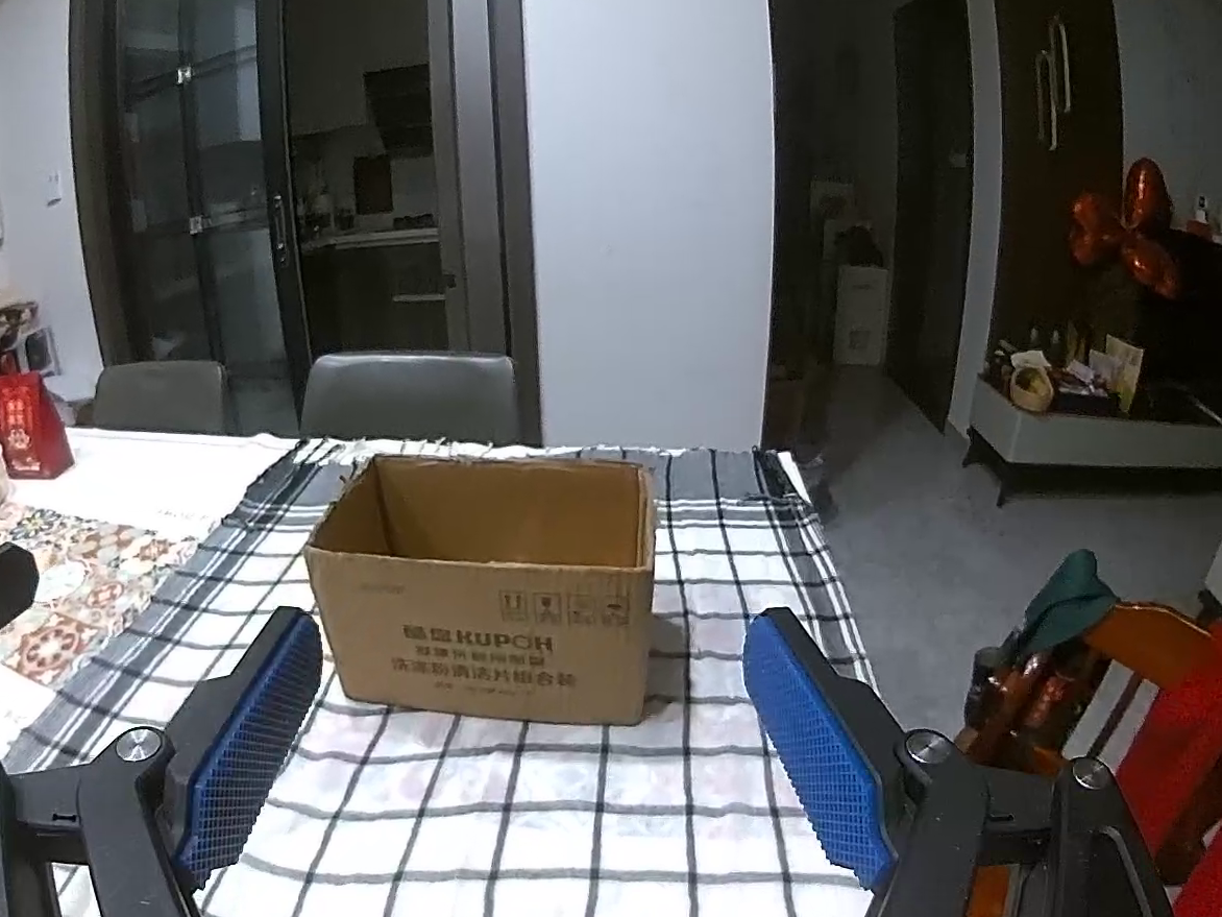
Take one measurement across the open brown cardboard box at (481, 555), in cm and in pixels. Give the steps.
True span ≈ 20.6 cm
Edges: (476, 716), (485, 456)
Span in the image = √((485 − 476)² + (716 − 456)²) = 260 px
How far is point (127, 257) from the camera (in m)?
1.860
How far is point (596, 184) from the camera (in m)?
1.450
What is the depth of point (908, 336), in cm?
295.5
